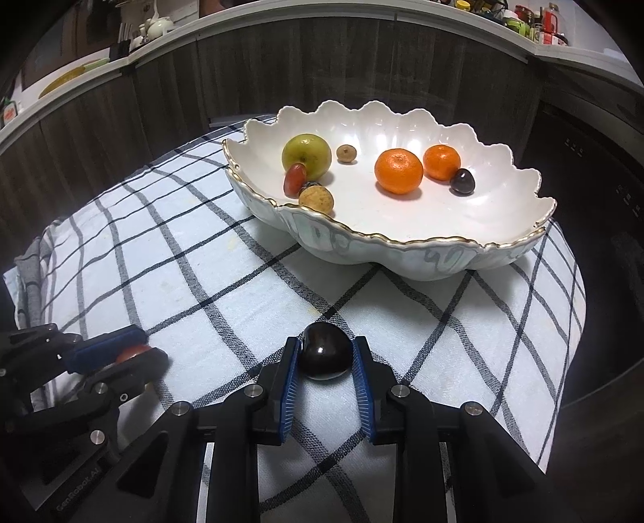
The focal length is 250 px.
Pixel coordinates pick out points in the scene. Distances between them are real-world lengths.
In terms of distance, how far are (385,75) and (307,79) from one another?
211 mm

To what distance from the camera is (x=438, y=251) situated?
0.093 meters

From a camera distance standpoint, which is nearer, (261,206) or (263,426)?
(263,426)

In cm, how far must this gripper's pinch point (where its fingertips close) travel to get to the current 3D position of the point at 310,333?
1.9

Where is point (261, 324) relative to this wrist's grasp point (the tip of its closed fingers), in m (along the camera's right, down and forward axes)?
(-0.038, -0.009, 0.011)

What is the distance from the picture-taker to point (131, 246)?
18.3 centimetres

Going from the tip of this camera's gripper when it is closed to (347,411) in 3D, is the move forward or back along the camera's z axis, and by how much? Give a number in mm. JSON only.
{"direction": "back", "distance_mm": 23}

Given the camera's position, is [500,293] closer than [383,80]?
Yes

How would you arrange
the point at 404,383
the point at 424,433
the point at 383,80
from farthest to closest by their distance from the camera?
the point at 383,80 → the point at 404,383 → the point at 424,433

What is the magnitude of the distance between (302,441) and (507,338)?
0.137 m

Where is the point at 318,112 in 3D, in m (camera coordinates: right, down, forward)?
(-0.009, -0.204, 0.259)

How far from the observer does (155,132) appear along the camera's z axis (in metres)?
0.711

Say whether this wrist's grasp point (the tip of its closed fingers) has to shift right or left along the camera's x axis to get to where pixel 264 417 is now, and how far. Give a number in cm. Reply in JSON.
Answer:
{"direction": "left", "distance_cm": 2.0}

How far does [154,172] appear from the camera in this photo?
11.32 inches

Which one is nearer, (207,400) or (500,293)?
(207,400)

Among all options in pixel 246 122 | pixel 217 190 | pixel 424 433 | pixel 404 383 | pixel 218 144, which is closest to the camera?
pixel 424 433

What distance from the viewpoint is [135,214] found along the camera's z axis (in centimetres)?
21.8

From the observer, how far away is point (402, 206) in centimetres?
20.9

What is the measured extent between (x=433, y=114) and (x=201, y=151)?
1.852 feet

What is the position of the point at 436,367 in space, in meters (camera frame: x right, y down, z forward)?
(0.060, 0.049, 0.118)

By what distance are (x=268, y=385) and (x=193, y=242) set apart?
0.154m

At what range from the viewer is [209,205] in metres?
0.223

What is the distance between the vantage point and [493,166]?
0.202 metres

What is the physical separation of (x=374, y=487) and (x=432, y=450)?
0.056 metres

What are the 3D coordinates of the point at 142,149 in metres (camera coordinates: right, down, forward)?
(-0.828, -0.582, 0.782)

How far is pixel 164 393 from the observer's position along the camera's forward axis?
106mm
